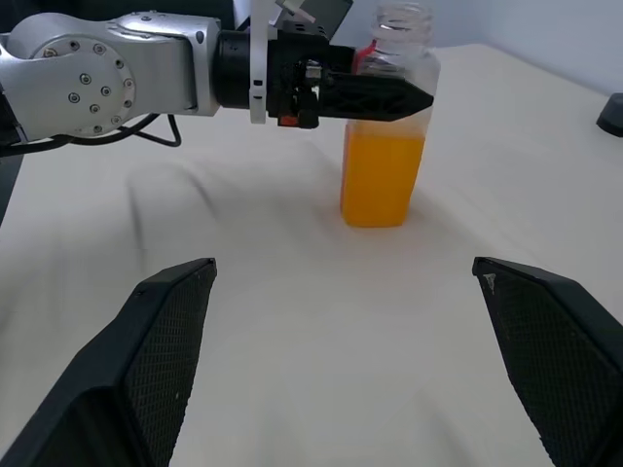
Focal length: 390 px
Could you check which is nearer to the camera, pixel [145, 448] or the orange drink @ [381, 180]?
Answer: pixel [145, 448]
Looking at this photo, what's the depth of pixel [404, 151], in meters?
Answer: 0.266
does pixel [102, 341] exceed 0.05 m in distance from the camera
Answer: yes
